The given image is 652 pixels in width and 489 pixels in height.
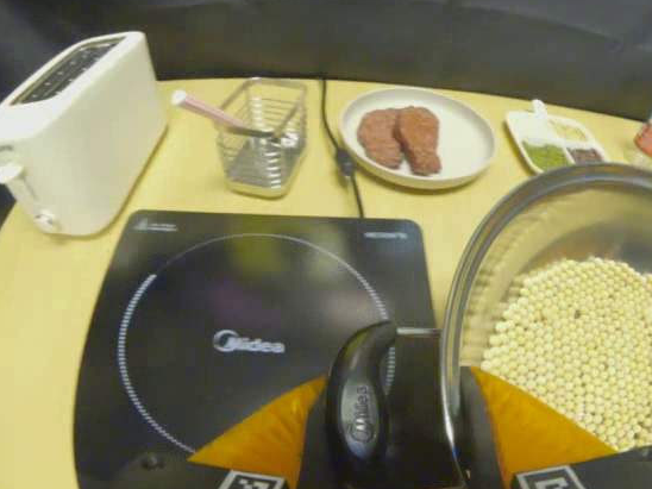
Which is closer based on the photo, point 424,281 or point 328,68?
point 424,281

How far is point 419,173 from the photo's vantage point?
444mm

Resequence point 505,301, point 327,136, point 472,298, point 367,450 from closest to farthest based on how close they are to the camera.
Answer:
point 367,450 → point 472,298 → point 505,301 → point 327,136

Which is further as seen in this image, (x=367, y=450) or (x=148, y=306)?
(x=148, y=306)

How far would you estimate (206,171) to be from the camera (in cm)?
46.1

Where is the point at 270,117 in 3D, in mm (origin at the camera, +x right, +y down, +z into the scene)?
(-71, -170, 430)

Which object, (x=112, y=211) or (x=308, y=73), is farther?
(x=308, y=73)

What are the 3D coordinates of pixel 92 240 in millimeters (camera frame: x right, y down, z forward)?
(-279, 3, 390)

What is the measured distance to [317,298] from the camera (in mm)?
298

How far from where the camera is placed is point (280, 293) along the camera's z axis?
300mm

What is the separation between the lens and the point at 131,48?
354 mm

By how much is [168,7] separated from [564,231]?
0.636m

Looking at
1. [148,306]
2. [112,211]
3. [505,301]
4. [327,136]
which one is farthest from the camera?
[327,136]

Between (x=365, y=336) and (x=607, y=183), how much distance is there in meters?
0.185

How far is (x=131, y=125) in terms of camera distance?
0.403 metres

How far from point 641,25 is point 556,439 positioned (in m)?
0.745

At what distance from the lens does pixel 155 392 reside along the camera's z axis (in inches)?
9.63

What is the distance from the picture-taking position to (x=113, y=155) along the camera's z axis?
1.234 ft

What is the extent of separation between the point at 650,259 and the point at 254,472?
0.946ft

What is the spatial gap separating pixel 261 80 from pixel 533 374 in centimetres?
42.7

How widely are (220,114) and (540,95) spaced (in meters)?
0.576

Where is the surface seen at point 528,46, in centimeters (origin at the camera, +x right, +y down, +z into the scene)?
(32.8, -37.3, 48.7)

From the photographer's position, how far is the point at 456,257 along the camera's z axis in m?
0.384
